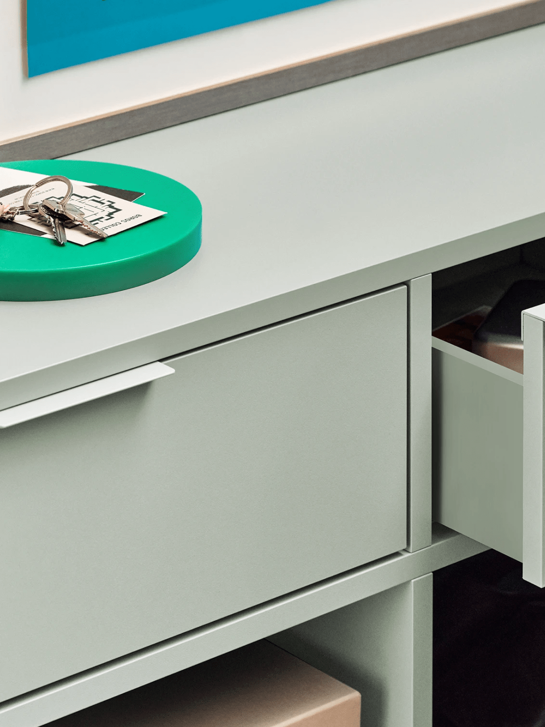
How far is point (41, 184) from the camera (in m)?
1.697
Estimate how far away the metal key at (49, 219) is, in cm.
169.4
